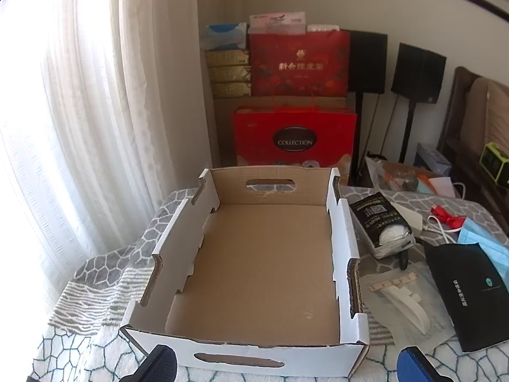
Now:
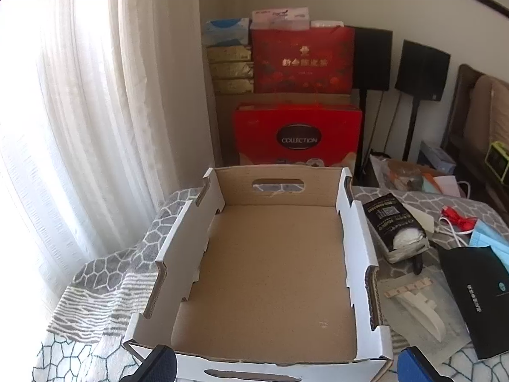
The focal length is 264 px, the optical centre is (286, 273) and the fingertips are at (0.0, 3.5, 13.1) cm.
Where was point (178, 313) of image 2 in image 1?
[172, 304]
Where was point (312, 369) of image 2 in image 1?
[292, 352]
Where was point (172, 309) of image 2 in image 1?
[167, 300]
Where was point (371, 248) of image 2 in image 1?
[353, 242]
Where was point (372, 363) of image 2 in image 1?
[349, 348]
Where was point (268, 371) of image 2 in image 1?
[251, 353]
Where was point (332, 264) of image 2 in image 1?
[320, 259]
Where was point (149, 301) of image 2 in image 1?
[146, 291]
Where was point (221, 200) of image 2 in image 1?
[216, 200]
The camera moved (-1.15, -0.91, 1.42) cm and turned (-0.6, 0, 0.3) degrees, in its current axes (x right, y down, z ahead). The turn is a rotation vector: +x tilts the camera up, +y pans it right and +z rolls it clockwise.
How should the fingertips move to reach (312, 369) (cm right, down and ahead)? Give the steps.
Match in image 1: (292, 352)
Lens distortion: small
Corrected for the turn = (292, 352) rotated by (0.6, 0, -0.3) degrees = (292, 349)
Parallax in x = 292 − 312 = -20 px
Pixels from centre = 292 − 286 = 6 px
Depth = (focal length × move right − pixels from centre × move ahead) / parallax = (264 × (-1.15) − 6 × 1.42) / (-20) = (-303.6 − 8.52) / (-20) = -312.12 / (-20) = 15.6 cm
Right of the camera ≈ 1.6 cm
Down from the camera ≈ 6.0 cm
From the fingertips = (right, down, depth) − fingertips = (1.6, 6.0, 15.6) − (0.0, 3.5, 13.1) = (1.6, 2.5, 2.5) cm
Between the fingers? no
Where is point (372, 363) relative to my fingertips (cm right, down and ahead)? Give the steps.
Match in image 1: (349, 348)
Lens distortion: too large to triangulate
Depth by eye ≈ 15.0 cm
Right of the camera ≈ 5.3 cm
Down from the camera ≈ 5.6 cm
From the fingertips = (right, down, depth) − fingertips = (5.3, 5.6, 15.0) − (0.0, 3.5, 13.1) = (5.3, 2.1, 1.9) cm
Between the fingers? no
